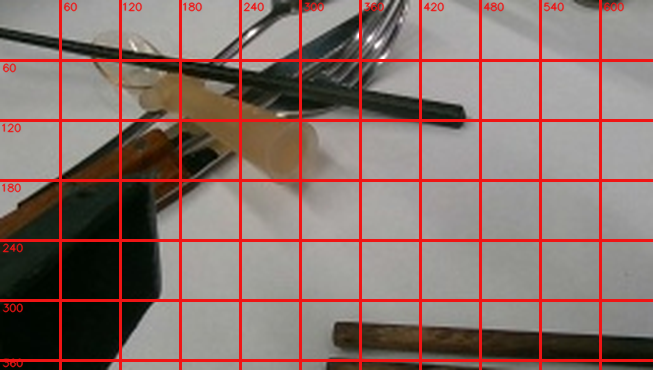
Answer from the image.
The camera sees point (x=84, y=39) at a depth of twenty-eight centimetres.
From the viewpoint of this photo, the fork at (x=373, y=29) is twenty-two centimetres away.
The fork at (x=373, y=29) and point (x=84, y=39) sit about fifteen centimetres from each other.
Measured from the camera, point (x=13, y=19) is thirty-one centimetres away.
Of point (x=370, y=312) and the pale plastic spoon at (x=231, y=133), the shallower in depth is point (x=370, y=312).
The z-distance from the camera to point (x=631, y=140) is seventeen centimetres.
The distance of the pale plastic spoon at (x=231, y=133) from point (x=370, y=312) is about seven centimetres.
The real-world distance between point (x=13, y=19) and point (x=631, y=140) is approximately thirty-two centimetres.
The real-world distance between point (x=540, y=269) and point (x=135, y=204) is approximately eleven centimetres.
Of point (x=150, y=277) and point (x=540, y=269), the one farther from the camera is point (x=540, y=269).
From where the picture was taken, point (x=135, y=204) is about eight centimetres away.
